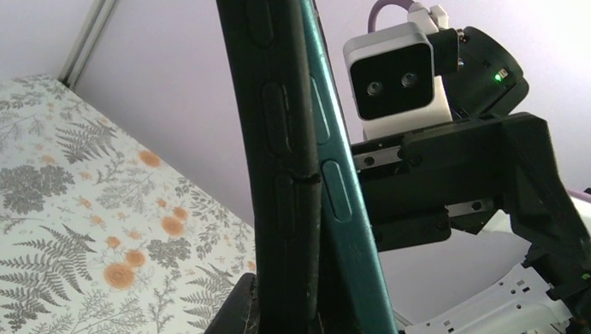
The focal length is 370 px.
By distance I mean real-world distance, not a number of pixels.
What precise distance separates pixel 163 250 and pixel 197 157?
27.6 cm

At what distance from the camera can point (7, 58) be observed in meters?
0.596

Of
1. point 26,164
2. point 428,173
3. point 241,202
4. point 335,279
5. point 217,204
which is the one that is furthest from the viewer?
point 241,202

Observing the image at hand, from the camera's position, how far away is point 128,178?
645 mm

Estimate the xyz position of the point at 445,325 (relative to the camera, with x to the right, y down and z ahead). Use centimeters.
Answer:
(19.9, 21.0, 50.4)

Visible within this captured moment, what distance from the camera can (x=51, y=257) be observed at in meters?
0.447

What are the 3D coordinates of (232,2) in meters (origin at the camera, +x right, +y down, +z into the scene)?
(-0.009, -0.024, 0.052)

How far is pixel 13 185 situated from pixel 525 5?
0.838 m

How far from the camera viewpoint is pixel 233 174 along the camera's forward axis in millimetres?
809

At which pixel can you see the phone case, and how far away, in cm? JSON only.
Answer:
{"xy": [268, 126], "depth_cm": 5.8}

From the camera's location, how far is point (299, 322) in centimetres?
7.0

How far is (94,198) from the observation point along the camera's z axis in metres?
0.561

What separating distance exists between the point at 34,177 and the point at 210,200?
319 mm

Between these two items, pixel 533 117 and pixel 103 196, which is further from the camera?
pixel 103 196

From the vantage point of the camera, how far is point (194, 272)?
58.2 centimetres

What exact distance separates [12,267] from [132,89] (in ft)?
1.504

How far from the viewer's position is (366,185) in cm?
23.1

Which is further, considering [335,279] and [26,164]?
[26,164]
